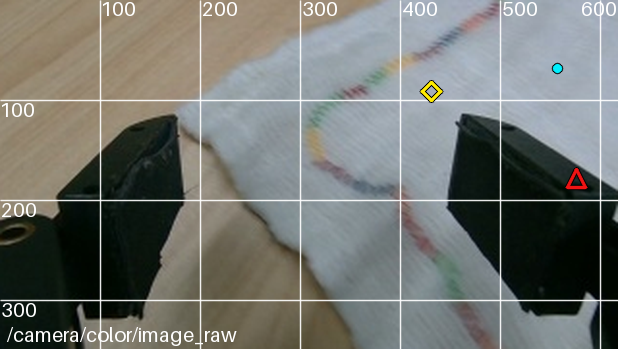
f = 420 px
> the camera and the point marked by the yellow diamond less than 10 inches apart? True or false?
true
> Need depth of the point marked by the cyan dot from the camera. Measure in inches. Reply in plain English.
Roughly 6.0 inches.
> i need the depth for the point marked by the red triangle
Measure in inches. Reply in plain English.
It's roughly 2.7 inches from the lens.
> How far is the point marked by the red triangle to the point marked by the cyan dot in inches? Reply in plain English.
Just about 4.1 inches.
